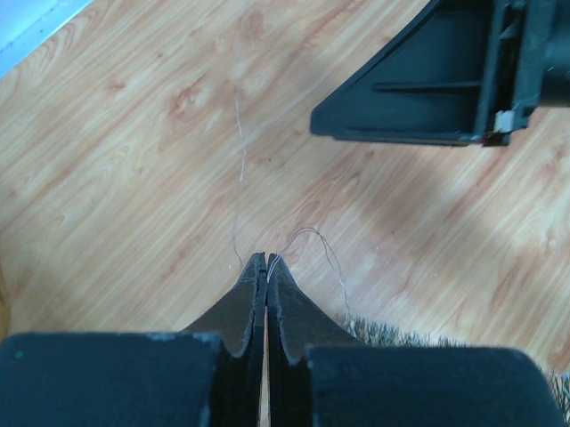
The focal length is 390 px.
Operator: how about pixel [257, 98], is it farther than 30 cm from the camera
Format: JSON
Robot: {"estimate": true}
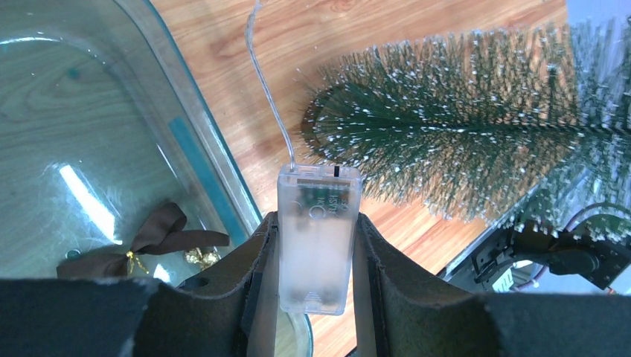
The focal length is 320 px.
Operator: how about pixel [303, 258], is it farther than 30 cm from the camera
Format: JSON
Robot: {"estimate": false}
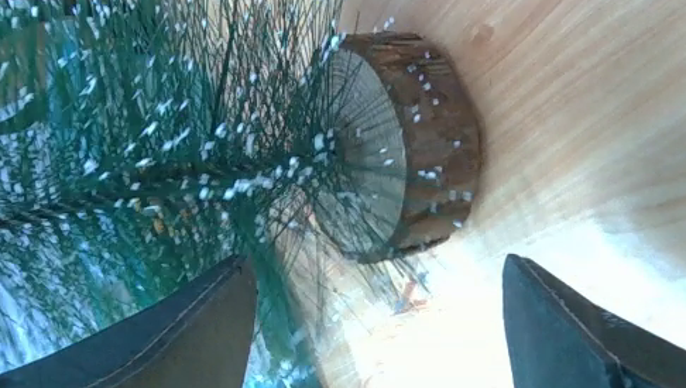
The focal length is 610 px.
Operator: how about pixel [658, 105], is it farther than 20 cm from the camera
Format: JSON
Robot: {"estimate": false}
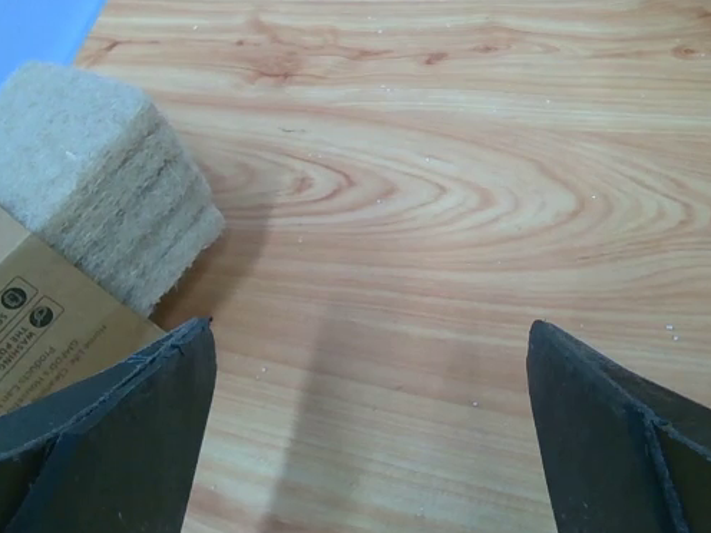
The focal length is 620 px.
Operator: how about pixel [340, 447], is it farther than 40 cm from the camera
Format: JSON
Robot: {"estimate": false}
